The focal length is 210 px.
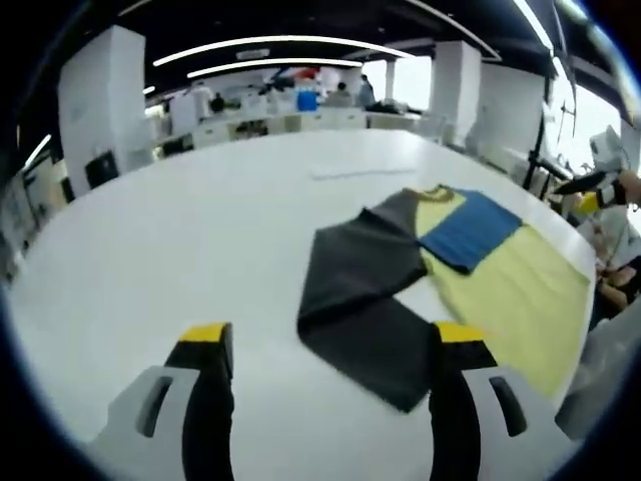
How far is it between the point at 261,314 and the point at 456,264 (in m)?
0.23

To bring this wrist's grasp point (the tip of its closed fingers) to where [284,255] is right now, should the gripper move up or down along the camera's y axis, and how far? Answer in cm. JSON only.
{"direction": "up", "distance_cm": 2.7}

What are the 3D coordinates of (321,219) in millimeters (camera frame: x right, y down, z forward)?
(-11, -23, 317)

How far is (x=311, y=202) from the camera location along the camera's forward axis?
36.0 centimetres

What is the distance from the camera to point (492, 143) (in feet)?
10.63

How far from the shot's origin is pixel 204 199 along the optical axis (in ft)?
1.24

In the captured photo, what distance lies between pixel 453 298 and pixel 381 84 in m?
6.71

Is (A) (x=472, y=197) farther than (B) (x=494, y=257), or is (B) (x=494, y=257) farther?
(A) (x=472, y=197)

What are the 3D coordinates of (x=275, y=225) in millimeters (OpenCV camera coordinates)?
(-76, -14, 303)

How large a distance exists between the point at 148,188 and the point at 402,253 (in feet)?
2.25

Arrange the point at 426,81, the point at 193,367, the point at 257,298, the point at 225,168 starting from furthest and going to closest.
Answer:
the point at 426,81 > the point at 225,168 > the point at 257,298 > the point at 193,367

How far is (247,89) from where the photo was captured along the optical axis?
5.09 m

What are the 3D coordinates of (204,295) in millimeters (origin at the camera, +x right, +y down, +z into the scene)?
(-135, 65, 197)

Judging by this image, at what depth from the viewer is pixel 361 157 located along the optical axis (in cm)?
58.2

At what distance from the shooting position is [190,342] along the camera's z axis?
0.08 meters

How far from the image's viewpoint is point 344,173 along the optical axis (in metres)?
0.47

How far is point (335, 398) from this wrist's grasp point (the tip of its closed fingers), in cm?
7.1

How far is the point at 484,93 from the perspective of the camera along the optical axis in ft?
9.33

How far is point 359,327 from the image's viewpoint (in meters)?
0.18

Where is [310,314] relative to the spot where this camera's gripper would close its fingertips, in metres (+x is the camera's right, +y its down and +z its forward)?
(-0.013, 0.018, 0.052)

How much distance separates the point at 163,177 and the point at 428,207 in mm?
744

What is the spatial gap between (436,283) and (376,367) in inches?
4.77

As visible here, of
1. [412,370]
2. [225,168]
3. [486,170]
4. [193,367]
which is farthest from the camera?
[486,170]

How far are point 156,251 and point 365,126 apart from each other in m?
2.59

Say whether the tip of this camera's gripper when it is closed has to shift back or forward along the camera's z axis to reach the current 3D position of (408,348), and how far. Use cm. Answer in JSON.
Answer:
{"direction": "forward", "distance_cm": 3.3}

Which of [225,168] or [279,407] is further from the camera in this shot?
[225,168]

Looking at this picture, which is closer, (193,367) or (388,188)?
(193,367)
